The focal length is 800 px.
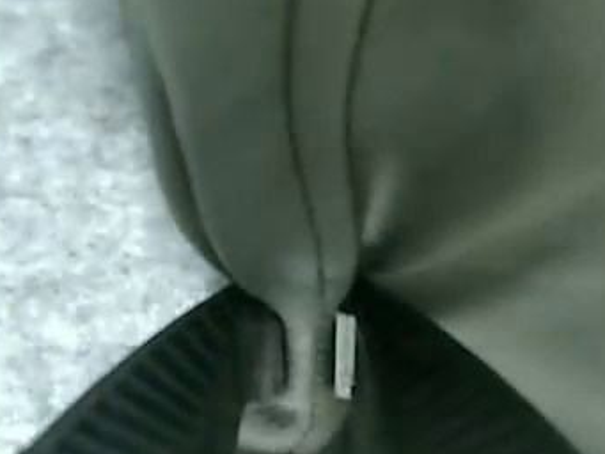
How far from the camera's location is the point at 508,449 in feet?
0.304

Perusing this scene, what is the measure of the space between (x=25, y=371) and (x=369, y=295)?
0.050 meters

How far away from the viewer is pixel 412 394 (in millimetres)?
103

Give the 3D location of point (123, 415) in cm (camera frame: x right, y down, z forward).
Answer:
(-2.1, 2.2, 9.9)

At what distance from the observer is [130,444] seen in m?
0.095

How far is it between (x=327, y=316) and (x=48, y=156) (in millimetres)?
51

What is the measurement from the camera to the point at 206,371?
105 millimetres

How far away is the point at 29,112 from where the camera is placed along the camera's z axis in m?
0.082

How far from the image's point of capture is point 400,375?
10.8cm

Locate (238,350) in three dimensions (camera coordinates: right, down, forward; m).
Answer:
(-0.009, 0.017, 0.112)

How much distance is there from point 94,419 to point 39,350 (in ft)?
0.057

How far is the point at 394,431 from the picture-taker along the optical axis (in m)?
0.098

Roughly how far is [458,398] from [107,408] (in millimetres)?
43

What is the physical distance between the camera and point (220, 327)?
0.367ft

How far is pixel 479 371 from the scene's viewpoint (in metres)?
0.106

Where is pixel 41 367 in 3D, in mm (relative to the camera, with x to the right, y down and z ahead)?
(-35, 19, 113)

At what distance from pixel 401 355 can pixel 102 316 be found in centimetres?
4.0
